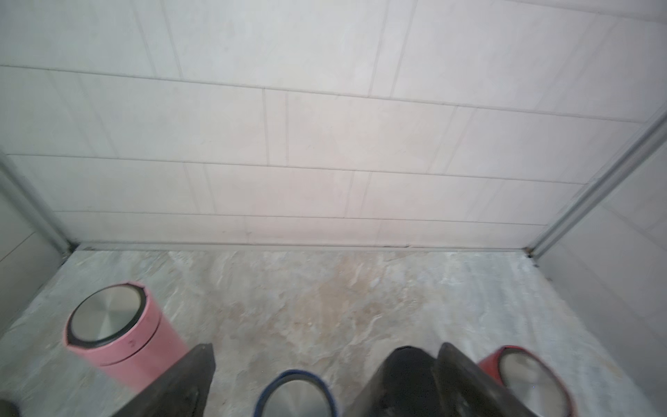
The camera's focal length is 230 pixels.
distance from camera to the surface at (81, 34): 32.2 cm.
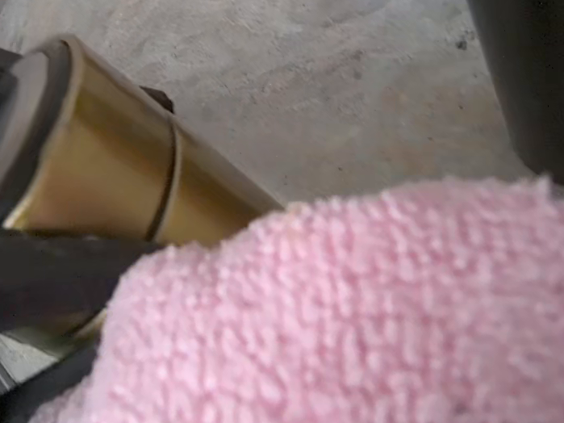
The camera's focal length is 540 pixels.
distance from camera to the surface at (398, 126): 32.3 cm.
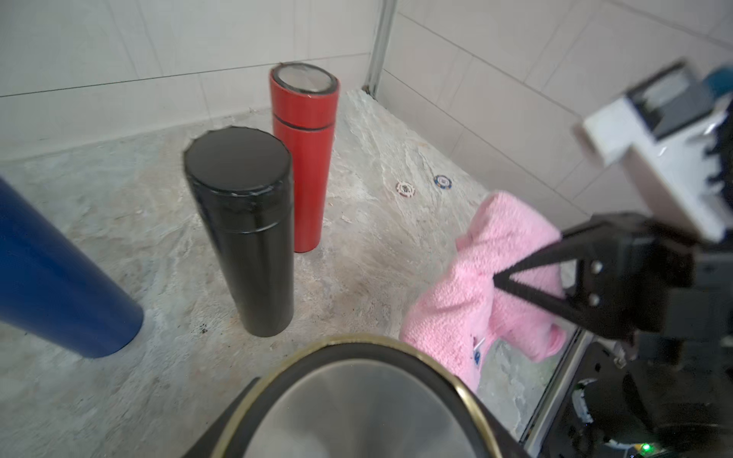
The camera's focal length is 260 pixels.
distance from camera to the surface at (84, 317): 22.1 cm.
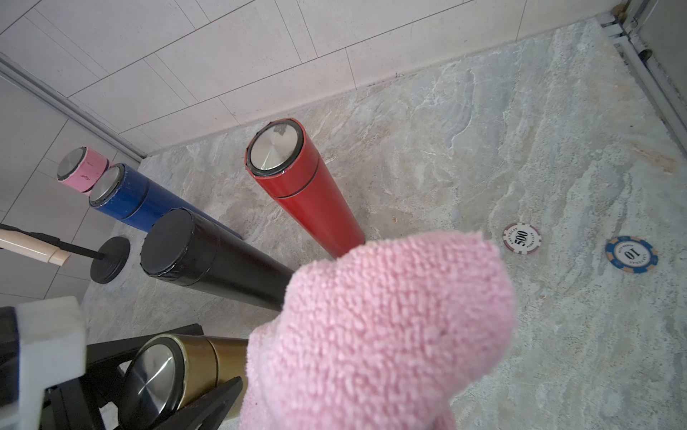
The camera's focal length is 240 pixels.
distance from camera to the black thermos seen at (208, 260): 22.4 cm.
